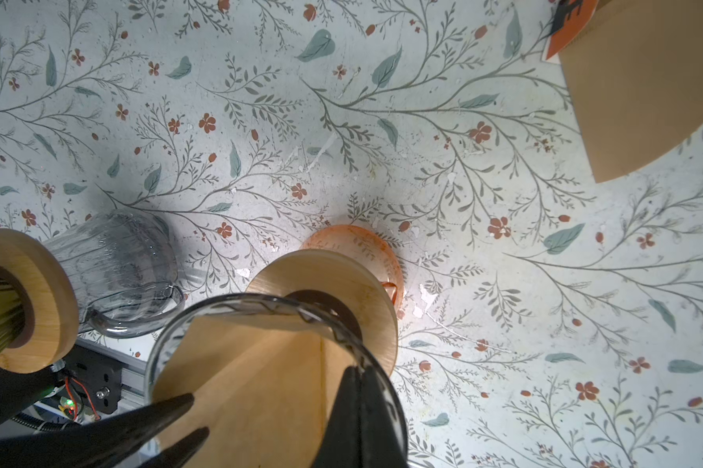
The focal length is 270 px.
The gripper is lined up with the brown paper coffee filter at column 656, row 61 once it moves 17.2 cm right and 10.0 cm up.
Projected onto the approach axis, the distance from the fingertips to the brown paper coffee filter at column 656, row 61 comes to 11.3 cm.
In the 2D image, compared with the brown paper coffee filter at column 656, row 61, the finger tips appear lower.
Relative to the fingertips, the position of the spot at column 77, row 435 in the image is lower.
